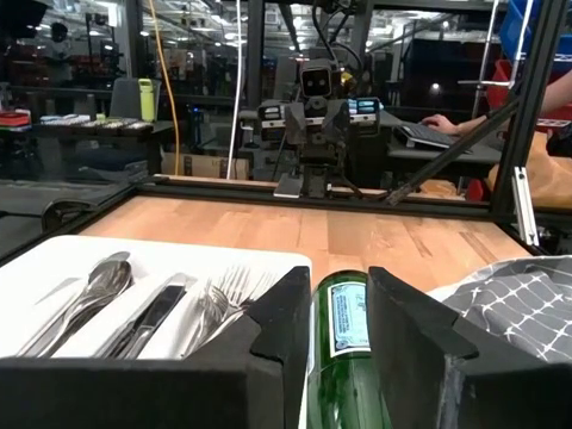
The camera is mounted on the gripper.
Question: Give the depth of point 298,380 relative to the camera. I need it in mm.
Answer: Estimated at 72 mm.

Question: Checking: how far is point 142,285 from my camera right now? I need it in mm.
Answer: Point 142,285 sits about 419 mm away.

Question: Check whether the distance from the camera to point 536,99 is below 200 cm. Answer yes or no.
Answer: yes

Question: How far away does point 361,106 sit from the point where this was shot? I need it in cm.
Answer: It's roughly 57.4 cm from the lens.

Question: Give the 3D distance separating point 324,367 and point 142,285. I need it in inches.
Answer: roughly 9.7 in

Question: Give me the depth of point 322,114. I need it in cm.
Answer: 58.0 cm or so.

